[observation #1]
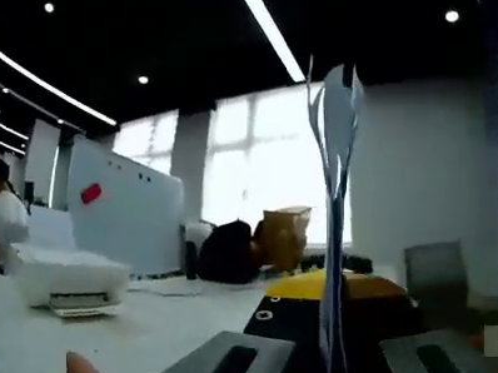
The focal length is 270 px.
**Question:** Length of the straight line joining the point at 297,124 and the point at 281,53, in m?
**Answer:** 0.87 meters.

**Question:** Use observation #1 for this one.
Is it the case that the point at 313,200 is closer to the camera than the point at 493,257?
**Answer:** No.

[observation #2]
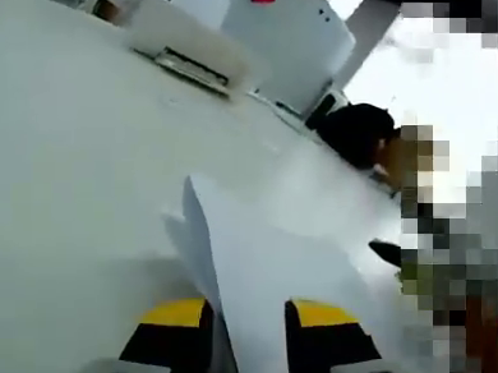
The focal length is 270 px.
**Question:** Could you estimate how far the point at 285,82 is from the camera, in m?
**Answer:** 1.35 meters.

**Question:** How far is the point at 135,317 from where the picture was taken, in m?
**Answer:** 0.13 meters.

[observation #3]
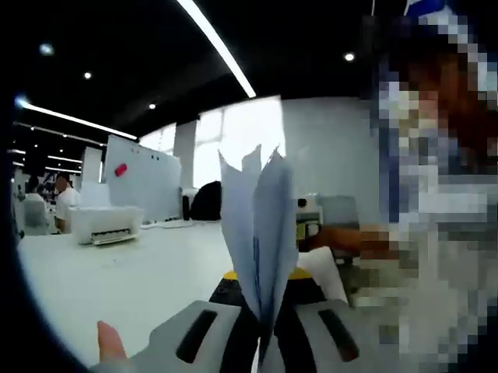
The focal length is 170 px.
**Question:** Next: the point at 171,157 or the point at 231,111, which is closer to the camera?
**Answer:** The point at 171,157.

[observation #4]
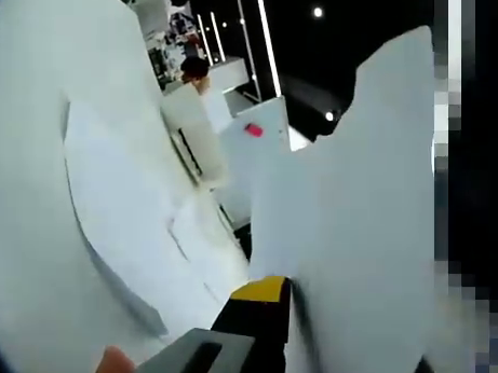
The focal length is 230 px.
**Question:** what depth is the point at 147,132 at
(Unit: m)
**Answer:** 0.44 meters.

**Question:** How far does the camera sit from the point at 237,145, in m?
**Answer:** 1.32 meters.

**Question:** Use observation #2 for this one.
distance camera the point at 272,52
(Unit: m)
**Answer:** 1.18 meters.

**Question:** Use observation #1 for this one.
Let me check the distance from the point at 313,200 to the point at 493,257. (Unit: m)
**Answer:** 1.83 meters.

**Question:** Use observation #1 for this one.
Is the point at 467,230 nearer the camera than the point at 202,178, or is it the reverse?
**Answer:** The point at 467,230.

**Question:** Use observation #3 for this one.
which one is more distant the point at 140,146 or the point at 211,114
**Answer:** The point at 211,114.

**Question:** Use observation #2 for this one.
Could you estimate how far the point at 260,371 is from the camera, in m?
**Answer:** 0.14 meters.

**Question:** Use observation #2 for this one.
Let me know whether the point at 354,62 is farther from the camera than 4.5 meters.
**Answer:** No.

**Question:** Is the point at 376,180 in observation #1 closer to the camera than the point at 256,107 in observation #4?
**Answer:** No.

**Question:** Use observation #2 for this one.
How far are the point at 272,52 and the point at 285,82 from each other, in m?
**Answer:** 0.21 meters.

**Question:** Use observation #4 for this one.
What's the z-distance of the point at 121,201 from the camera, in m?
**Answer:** 0.21 meters.

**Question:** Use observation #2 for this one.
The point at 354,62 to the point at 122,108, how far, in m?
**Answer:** 3.11 meters.

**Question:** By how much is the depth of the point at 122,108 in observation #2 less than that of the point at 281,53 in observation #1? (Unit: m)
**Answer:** 1.83 meters.

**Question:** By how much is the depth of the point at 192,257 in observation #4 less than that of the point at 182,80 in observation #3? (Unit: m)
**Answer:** 1.72 meters.

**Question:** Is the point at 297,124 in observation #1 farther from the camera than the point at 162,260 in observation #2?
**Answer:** Yes.

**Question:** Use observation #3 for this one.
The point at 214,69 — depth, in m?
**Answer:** 2.00 meters.

